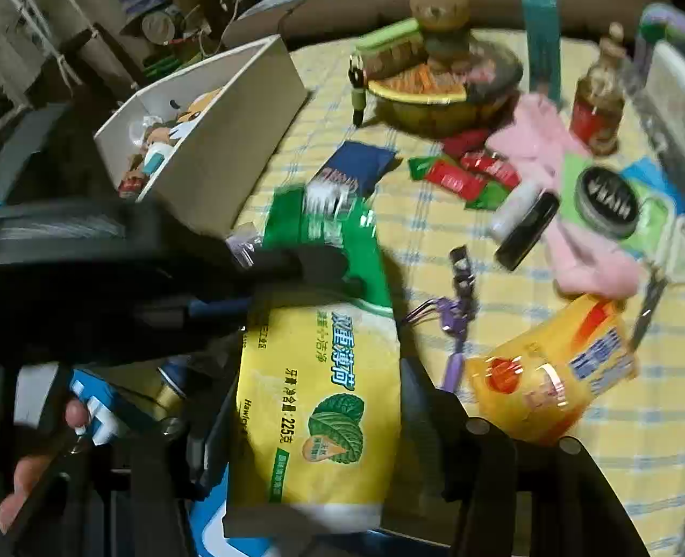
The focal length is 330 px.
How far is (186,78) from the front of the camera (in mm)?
387

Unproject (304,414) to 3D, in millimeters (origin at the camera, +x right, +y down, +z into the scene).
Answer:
(-12, 43, 98)

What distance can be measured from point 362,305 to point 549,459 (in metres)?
0.09

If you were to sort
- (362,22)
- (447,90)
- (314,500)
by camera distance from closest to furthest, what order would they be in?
(314,500), (447,90), (362,22)

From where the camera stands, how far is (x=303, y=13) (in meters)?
0.80

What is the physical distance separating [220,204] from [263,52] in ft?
0.60

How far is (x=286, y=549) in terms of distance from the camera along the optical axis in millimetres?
107

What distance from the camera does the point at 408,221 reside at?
24.9 cm

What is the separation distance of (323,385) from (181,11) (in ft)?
6.64

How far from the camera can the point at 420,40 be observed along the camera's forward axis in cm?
25.1

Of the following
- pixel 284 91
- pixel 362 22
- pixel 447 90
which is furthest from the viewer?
pixel 362 22

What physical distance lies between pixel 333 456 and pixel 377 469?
0.02 m

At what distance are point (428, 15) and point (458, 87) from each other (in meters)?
0.07

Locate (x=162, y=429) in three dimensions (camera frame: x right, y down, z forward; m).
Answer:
(-0.048, 0.041, 0.073)

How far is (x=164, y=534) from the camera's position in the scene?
0.04 meters

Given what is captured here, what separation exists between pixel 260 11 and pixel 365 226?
1.24 m

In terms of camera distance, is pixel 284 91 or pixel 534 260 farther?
pixel 284 91

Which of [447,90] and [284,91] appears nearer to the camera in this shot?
[447,90]

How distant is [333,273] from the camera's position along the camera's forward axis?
12.9 cm

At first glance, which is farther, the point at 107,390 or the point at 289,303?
the point at 107,390

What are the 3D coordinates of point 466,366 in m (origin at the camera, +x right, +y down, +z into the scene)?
(0.072, 0.050, 0.176)

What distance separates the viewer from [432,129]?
0.922ft

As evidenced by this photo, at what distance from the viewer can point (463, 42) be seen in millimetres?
230
